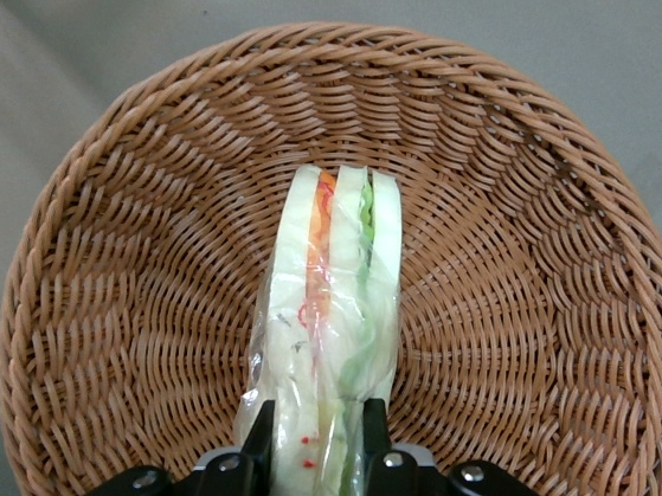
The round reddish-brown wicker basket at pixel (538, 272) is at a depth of 225 millimeters.
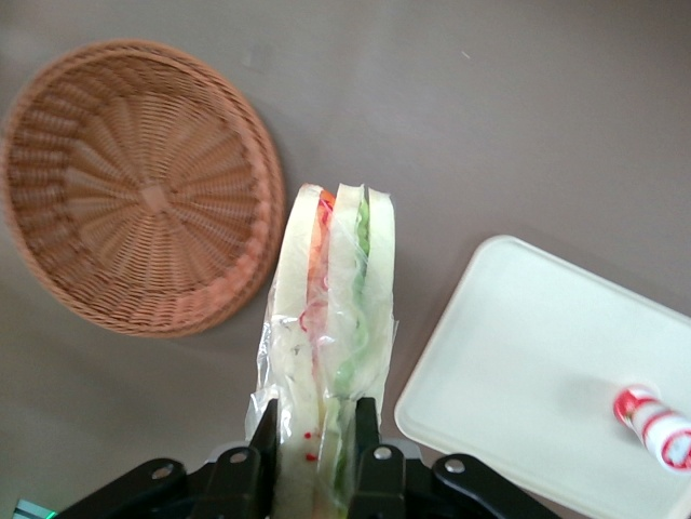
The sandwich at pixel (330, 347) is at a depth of 156 millimeters.
